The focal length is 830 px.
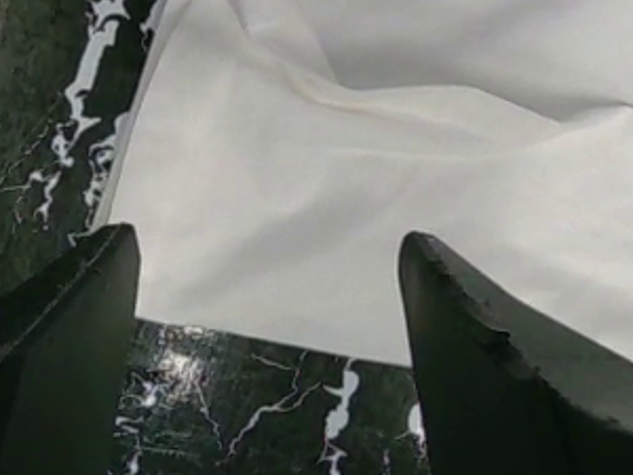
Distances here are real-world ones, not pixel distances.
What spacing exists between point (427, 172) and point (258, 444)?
120 millimetres

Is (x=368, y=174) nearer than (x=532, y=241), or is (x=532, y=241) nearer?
(x=368, y=174)

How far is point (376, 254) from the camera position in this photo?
0.302 metres

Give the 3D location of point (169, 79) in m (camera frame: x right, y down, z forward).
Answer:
(-0.048, -0.051, 0.262)

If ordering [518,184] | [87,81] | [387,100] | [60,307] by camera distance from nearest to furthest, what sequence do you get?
[60,307] < [87,81] < [387,100] < [518,184]

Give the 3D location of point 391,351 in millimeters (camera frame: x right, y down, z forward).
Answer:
(28, 42, 318)

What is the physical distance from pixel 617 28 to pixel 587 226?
0.075 meters

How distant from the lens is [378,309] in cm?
31.0

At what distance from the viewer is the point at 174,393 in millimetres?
303

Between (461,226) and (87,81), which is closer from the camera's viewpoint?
(87,81)

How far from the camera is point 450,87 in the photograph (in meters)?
0.285

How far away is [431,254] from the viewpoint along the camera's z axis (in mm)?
135

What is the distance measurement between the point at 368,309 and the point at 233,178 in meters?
0.072

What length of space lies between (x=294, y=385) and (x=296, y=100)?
10.8cm

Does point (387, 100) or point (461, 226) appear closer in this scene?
point (387, 100)

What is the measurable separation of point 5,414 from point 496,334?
0.054 metres

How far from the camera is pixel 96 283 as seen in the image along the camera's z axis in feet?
0.379

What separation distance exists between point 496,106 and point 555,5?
0.133 ft

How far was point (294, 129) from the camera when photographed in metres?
0.278

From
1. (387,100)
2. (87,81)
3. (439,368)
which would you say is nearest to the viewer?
(439,368)

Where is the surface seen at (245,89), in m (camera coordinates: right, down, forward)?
(-0.023, -0.049, 0.269)

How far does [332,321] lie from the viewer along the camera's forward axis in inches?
12.09

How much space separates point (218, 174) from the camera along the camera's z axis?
277 mm
